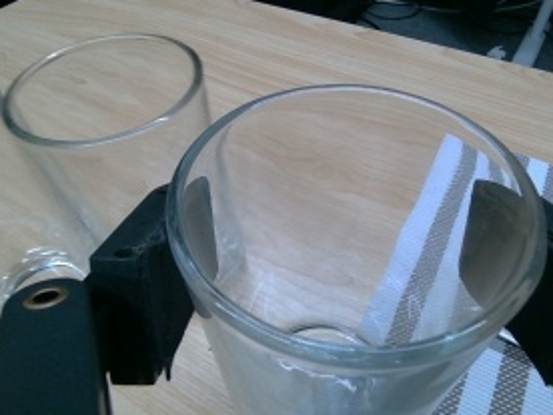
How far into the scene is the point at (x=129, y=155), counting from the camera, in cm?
12.9 centimeters from the camera.
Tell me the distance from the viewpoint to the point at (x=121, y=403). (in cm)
The point at (x=121, y=403) sits about 18.5 centimeters away.
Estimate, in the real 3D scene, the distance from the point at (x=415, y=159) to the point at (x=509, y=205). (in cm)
Best guess: 2.7 centimeters.
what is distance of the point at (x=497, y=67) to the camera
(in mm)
It's about 322 millimeters away.
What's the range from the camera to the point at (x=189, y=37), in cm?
Around 37.7 centimeters.
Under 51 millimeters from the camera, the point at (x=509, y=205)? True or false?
False
